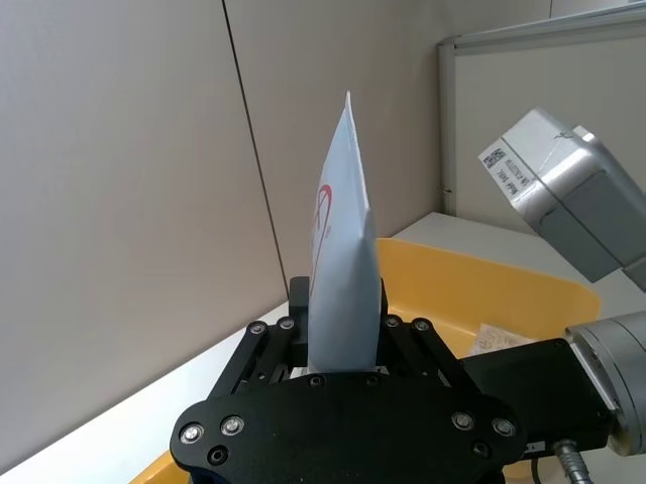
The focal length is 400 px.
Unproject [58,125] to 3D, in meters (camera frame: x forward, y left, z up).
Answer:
(0.373, 0.251, 0.111)

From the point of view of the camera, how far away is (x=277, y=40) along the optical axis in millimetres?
507

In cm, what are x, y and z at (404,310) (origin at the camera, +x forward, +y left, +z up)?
(60.4, -12.4, -10.2)

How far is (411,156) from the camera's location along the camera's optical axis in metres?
0.805

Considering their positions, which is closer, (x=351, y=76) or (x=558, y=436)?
(x=558, y=436)

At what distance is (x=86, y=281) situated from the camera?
43.5 cm

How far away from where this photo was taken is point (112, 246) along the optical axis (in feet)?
1.456

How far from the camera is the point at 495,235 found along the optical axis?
0.819 m

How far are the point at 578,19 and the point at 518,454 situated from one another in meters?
0.696

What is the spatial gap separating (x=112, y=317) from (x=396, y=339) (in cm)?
43.0

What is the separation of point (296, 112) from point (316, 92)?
47 millimetres

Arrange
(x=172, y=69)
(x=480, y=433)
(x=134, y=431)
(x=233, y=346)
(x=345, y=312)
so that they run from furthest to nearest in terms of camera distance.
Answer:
(x=233, y=346) → (x=134, y=431) → (x=172, y=69) → (x=345, y=312) → (x=480, y=433)

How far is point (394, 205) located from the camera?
0.816 metres

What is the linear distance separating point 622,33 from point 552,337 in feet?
1.433

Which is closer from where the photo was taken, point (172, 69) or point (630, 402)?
point (630, 402)

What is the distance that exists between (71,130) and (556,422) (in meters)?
0.445

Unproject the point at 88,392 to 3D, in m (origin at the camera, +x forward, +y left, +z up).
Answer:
(0.476, 0.284, -0.182)

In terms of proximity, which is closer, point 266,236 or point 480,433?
point 480,433

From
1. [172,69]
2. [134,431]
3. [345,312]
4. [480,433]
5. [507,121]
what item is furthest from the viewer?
[507,121]

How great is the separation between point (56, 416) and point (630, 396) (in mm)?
545

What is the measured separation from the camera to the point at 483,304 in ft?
1.687

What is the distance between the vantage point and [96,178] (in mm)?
410

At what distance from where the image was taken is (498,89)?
70.7 centimetres
